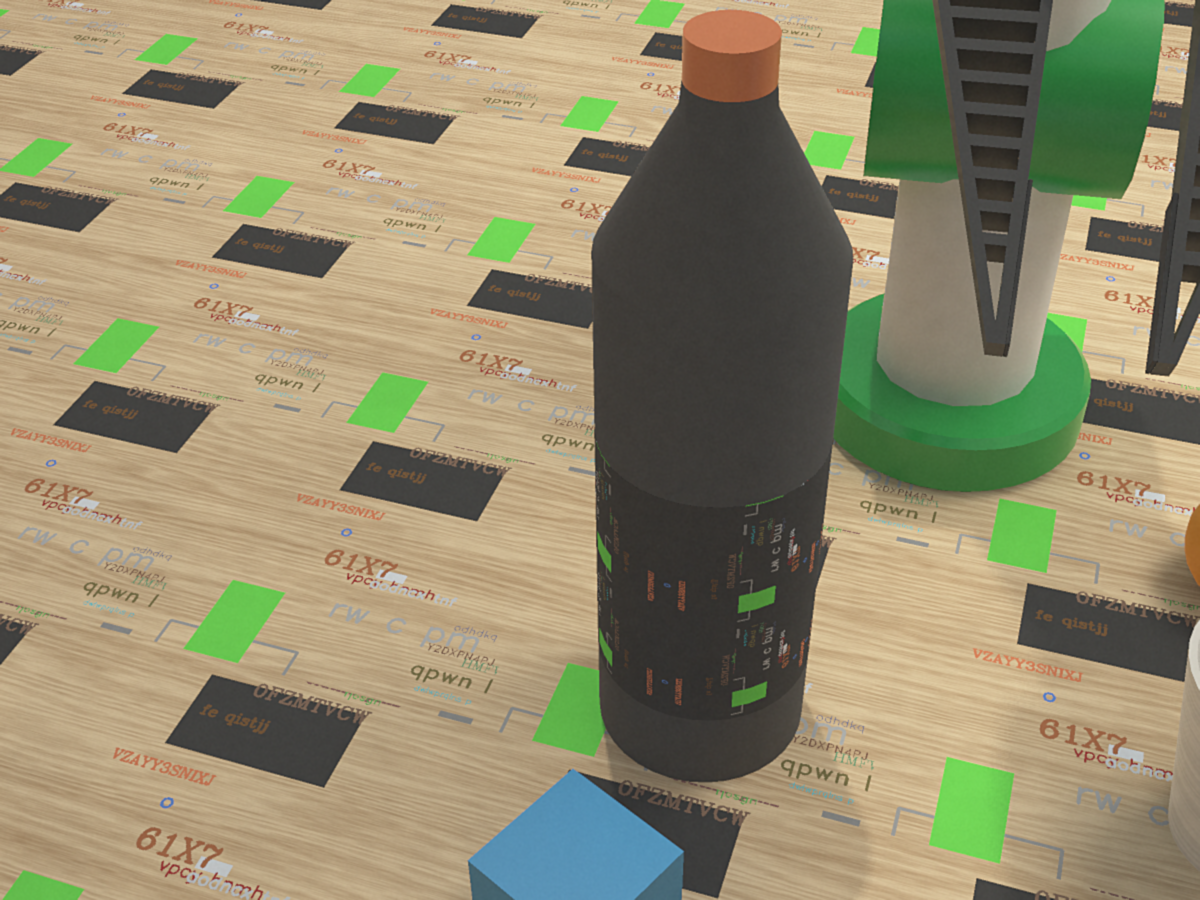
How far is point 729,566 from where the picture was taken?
55.0cm

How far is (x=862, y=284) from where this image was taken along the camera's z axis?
90.5cm

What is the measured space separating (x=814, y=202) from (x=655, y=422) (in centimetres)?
9.0

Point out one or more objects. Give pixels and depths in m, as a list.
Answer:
- bottle (714, 416): 0.505 m

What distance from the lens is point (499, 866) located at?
0.539 m

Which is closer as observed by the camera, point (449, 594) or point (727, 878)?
point (727, 878)

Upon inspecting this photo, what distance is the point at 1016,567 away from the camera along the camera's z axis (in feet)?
2.378

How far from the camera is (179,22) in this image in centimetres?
118.6

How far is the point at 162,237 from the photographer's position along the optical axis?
3.126 ft

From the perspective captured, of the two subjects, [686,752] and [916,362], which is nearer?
[686,752]

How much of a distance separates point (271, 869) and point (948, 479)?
37.1 cm

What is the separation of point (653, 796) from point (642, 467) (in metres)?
0.167

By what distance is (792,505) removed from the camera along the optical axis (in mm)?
543

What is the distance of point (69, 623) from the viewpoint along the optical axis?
0.705 m

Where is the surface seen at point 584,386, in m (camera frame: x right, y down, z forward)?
(-0.008, -0.035, 0.834)

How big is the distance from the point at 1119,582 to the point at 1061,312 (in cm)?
21.8

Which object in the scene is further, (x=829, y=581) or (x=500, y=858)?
(x=829, y=581)

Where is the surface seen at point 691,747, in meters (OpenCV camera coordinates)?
(0.037, 0.120, 0.618)
